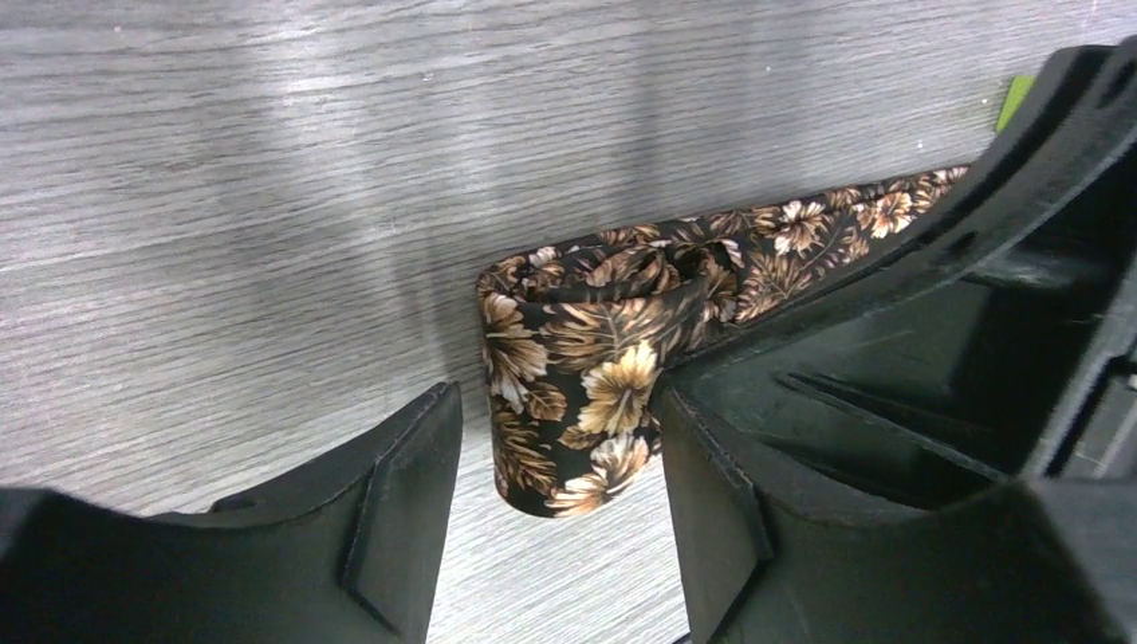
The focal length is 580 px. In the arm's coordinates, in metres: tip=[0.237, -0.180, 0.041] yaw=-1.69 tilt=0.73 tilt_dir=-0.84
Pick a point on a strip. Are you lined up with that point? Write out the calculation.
Strip: pixel (617, 298)
Going straight down, the gripper lands at: (559, 395)
Gap right in the image ≈ 0.010 m
Gap up in the image ≈ 0.027 m
Image right, in the arm's axes = (cos(yaw), sin(yaw)) = (cos(-1.69), sin(-1.69)) = (-0.119, -0.993)
Image up, in the arm's axes = (-sin(yaw), cos(yaw)) = (0.993, -0.119)
Move = gap right · image right + gap up · image up = 0.010 · (-0.119, -0.993) + 0.027 · (0.993, -0.119) = (0.026, -0.013) m
Goal = tip + move = (0.237, -0.180) + (0.026, -0.013) = (0.263, -0.193) m
Length of the move = √(0.026² + (-0.013)²) = 0.029 m
Lined up (within 0.02 m)? 0.029 ≥ 0.02, so no
